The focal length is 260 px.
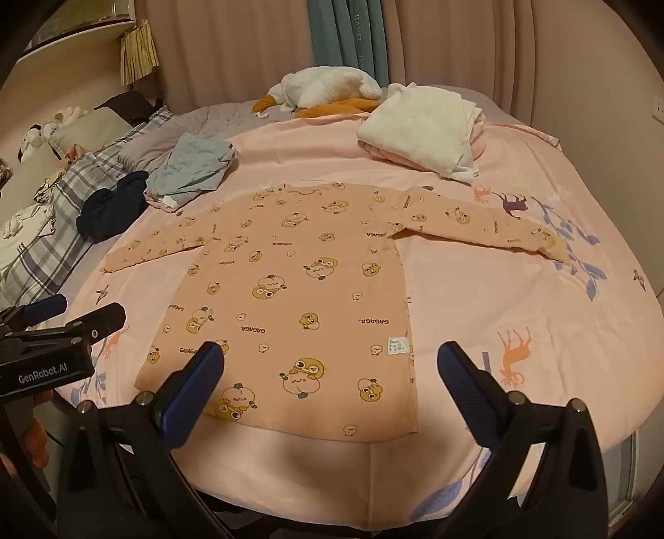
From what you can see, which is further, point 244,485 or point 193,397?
point 244,485

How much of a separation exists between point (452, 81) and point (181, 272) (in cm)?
129.9

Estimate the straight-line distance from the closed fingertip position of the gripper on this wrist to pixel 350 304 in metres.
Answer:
0.185

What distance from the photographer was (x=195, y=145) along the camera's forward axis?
60.8 cm

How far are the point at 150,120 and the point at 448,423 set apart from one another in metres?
1.522

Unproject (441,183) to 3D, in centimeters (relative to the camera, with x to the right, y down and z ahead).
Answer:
(22.1, -18.7, 47.7)

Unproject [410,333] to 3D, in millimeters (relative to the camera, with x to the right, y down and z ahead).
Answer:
(86, 68, 277)

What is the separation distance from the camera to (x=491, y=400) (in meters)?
0.064

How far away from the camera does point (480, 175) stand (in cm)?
47.4

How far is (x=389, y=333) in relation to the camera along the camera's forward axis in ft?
0.918

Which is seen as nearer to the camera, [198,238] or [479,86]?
[198,238]

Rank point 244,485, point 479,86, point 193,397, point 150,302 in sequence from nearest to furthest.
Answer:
point 193,397, point 244,485, point 150,302, point 479,86

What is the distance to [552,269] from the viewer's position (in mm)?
295

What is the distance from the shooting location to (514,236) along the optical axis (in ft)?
1.144

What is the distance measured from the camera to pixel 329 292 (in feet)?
1.080

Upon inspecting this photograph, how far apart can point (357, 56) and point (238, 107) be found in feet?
2.081

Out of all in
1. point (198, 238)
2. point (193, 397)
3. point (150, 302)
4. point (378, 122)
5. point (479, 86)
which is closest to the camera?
point (193, 397)

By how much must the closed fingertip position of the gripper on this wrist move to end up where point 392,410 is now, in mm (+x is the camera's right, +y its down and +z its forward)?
(55, 98, 92)

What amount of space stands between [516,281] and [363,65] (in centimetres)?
115.8

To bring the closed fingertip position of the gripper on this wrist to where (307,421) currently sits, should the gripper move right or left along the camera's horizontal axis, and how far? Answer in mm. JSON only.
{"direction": "left", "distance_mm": 28}

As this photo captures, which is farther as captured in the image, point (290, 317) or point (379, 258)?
point (379, 258)

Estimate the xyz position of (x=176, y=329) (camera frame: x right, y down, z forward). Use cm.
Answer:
(-22.6, 8.1, 31.0)

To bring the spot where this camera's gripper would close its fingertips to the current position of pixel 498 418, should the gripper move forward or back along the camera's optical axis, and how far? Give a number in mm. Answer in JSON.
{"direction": "back", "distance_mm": 72}

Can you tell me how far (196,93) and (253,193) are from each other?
1173mm

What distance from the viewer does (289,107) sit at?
34.11 inches

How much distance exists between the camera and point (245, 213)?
19.05 inches

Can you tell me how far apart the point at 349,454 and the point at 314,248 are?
0.287 metres
